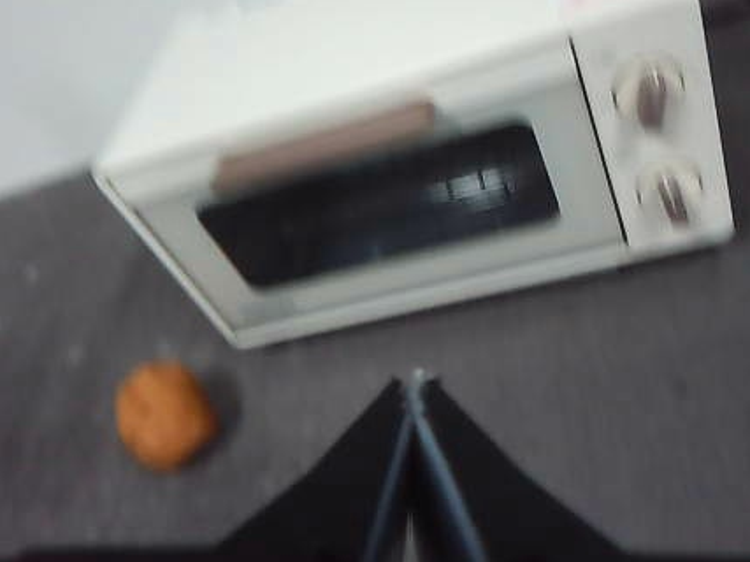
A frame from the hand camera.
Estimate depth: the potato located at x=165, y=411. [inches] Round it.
21 inches from the camera.
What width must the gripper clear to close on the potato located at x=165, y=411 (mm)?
roughly 74 millimetres
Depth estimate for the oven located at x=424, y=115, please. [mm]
The depth is 423 millimetres.
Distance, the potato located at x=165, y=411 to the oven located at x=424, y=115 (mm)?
That's roughly 270 millimetres.
